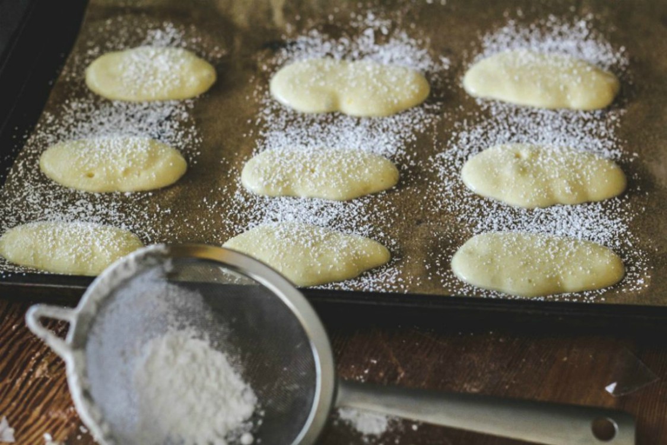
Is the surface at column 151, row 277 nearer the camera than the surface at column 205, row 152, or is it the reverse?

the surface at column 151, row 277

How far away does the raw batter oval @ column 536, row 264 sit from the point where this was shot? A rough figure will do.

55 cm

What's the distance from my viewpoint to the surface at column 397, row 222? A rough figure will do.

58 cm

From where this photo was taken, how far away is the surface at column 424, row 207? A rough figure will do.

58 cm

